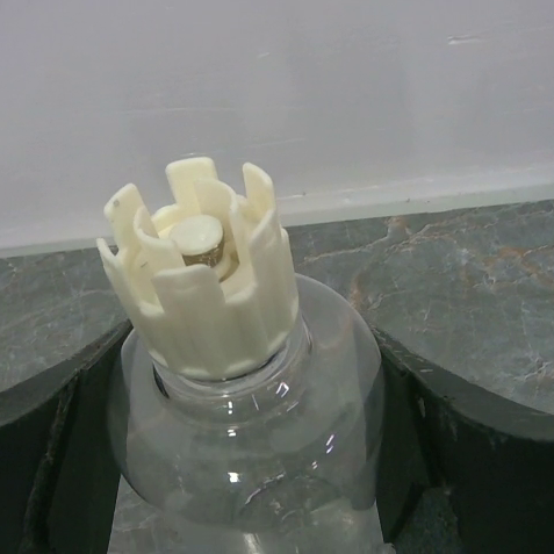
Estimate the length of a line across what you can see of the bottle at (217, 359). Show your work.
Physical span ≈ 6.0 cm
Opposite edges: (122, 365), (377, 350)
Span in the image = √((377 − 122)² + (365 − 350)²) = 255 px
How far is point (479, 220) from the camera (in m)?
0.302
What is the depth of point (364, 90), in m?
0.274
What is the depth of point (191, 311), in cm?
7.0
